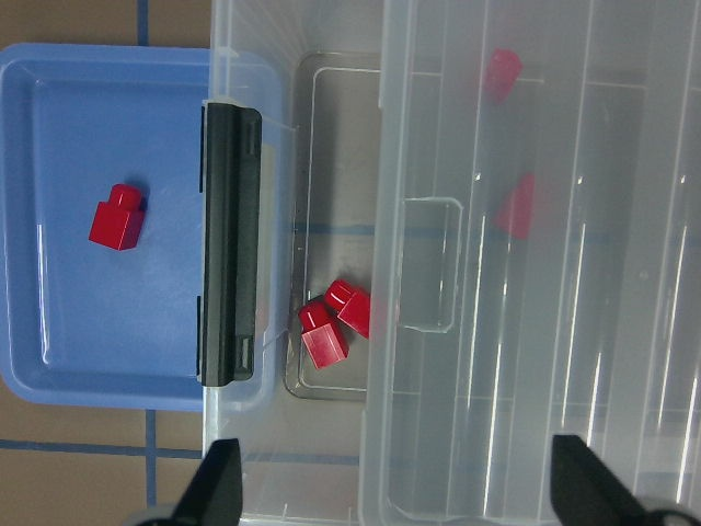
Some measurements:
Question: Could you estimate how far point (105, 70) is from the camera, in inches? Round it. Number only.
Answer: 18

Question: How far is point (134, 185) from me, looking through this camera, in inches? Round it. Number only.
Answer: 19

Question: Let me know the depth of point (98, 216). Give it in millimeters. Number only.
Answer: 455

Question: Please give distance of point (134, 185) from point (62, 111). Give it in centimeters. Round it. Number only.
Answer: 9

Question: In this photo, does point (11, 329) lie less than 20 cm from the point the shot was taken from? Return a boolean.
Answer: false

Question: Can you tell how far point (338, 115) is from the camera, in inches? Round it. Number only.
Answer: 18

